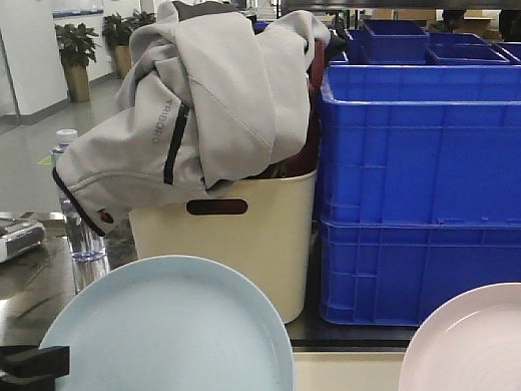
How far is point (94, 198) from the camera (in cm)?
52.3
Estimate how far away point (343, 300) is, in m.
0.705
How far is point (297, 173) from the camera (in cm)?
64.0
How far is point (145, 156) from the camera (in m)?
0.499
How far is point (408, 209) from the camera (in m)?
0.640
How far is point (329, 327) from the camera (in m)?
0.722
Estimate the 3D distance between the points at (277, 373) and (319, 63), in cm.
45.9
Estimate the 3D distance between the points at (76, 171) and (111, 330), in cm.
22.1
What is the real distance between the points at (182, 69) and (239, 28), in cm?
11.7
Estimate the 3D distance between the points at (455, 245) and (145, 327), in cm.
43.9
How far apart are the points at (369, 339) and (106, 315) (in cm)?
41.5
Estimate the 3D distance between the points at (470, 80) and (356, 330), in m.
0.486
